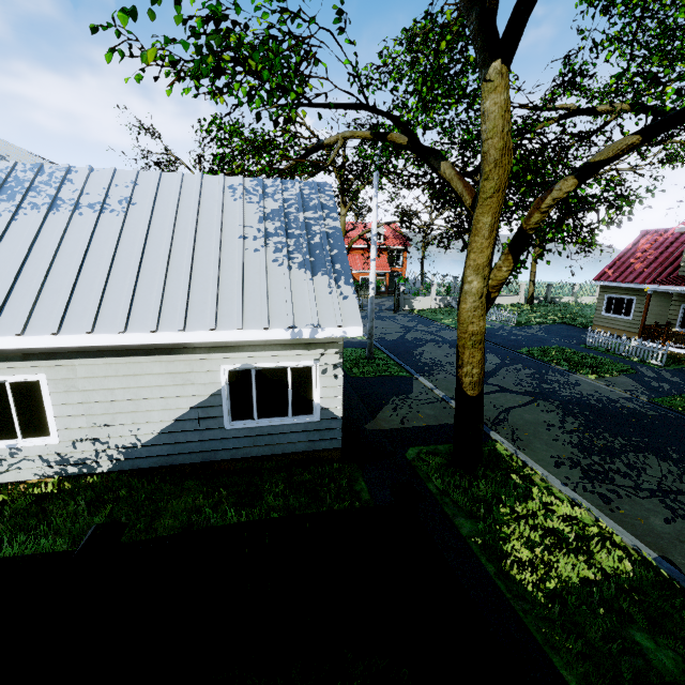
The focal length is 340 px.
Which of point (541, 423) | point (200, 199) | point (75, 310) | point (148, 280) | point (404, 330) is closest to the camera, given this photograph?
point (75, 310)

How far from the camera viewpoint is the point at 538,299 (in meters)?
36.0

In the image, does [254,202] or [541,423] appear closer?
[254,202]

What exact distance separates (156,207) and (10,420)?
16.7 feet

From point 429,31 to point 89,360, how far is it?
36.3ft

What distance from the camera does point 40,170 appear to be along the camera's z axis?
7.76 metres

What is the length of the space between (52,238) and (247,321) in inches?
169

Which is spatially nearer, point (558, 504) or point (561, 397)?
point (558, 504)

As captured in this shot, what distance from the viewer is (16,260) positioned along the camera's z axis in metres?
6.29

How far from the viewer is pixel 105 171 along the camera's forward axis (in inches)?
319

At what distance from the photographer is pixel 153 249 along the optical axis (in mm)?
7016

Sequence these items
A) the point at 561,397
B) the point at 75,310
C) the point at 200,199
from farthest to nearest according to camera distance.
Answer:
the point at 561,397
the point at 200,199
the point at 75,310

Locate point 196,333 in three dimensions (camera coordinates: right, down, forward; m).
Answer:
(-2.62, -0.16, 6.15)

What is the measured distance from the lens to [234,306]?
6.57 m

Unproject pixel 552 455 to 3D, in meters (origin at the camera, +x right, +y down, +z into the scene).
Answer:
(5.29, 2.84, 8.62)

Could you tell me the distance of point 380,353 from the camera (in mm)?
17422

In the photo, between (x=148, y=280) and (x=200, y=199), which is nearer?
(x=148, y=280)

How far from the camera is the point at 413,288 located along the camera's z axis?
186ft

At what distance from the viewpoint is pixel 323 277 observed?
24.1 ft

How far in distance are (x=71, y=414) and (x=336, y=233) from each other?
6.60m

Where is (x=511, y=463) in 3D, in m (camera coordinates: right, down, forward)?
(4.05, 2.92, 8.22)

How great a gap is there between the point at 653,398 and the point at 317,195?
1362 cm

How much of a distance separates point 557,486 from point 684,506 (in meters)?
2.30
